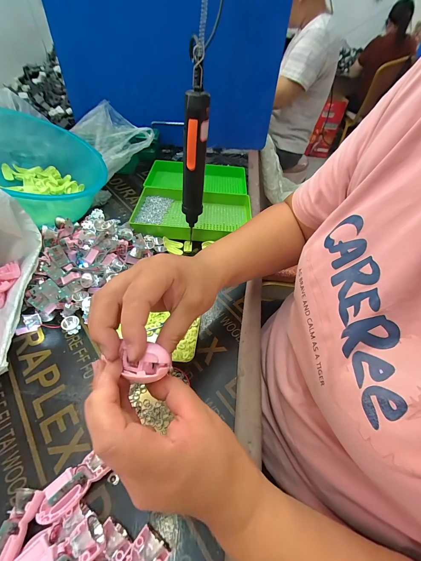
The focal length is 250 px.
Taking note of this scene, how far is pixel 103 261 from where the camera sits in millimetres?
419

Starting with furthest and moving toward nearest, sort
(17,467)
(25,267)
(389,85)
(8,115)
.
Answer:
(389,85), (8,115), (25,267), (17,467)

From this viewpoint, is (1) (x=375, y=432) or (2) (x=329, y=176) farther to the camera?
(2) (x=329, y=176)

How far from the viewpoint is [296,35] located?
1.00 metres

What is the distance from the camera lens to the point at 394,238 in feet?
0.68

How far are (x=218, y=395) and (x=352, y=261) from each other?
225 millimetres

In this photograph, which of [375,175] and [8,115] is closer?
[375,175]

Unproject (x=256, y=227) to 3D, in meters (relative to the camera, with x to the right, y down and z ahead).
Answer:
(0.065, -0.076, 0.357)

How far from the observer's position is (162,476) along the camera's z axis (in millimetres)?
152

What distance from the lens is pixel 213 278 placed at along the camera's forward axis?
0.26m

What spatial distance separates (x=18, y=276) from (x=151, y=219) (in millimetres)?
254

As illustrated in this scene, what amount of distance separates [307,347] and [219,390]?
0.440ft

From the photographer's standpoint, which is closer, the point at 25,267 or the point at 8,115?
the point at 25,267

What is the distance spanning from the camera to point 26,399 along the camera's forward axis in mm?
306

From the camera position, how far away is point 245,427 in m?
0.30

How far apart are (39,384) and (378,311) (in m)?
0.38

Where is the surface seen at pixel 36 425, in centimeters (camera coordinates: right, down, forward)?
(-19.9, 16.6, 28.9)

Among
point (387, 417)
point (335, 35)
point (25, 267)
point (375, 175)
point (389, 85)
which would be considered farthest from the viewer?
point (389, 85)

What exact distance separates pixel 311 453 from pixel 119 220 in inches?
20.20

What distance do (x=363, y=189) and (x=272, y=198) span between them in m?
0.82

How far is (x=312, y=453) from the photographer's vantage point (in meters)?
0.28

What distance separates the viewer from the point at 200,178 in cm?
39.0

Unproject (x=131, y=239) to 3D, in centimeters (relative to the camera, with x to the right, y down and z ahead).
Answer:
(-14.2, -7.3, 45.6)
